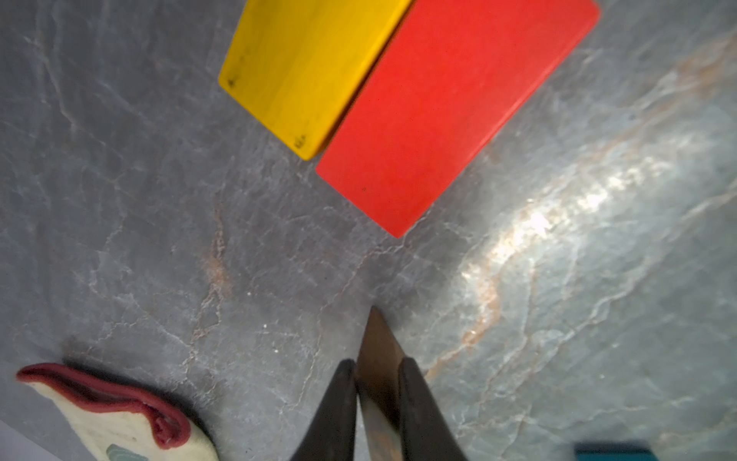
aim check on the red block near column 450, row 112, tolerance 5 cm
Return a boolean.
False
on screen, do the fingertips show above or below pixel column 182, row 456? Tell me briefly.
In the image, the fingertips are above pixel column 182, row 456.
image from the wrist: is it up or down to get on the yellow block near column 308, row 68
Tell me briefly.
Shift up.
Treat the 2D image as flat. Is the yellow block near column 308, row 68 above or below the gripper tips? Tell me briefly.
In the 2D image, the yellow block near column 308, row 68 is above the gripper tips.
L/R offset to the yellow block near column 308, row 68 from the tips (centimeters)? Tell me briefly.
About 1.5 cm left.
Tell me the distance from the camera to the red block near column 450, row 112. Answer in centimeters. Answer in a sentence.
The camera is 5.8 cm from the red block near column 450, row 112.
